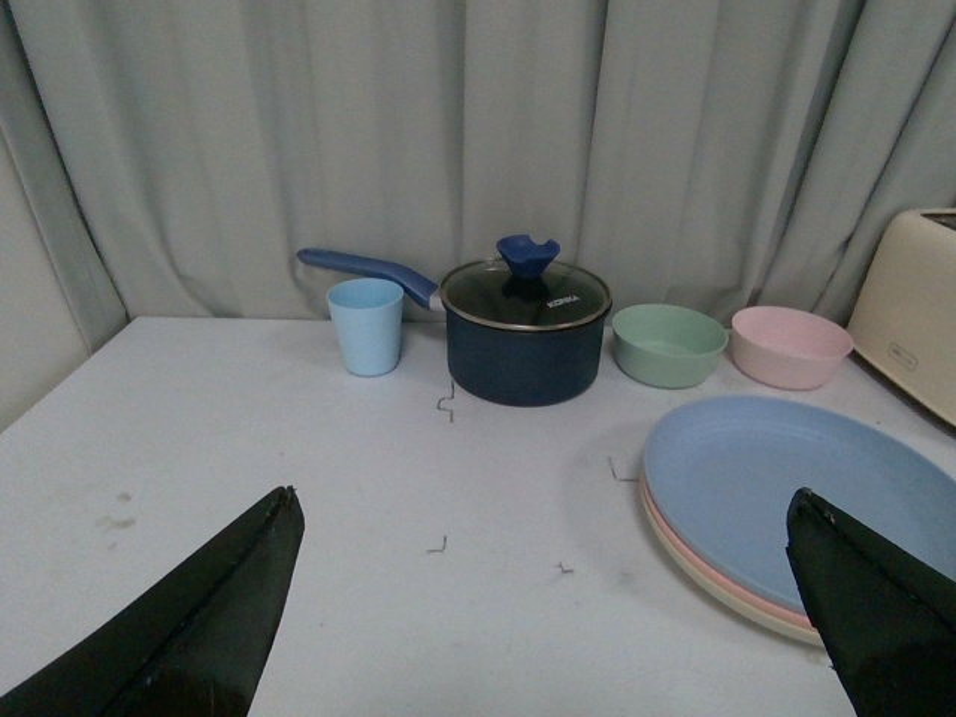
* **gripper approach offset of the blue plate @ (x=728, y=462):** 0.31 meters
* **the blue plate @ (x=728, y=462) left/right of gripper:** Right
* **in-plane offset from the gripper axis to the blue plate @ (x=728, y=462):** Right: 0.20 meters, down: 0.24 meters
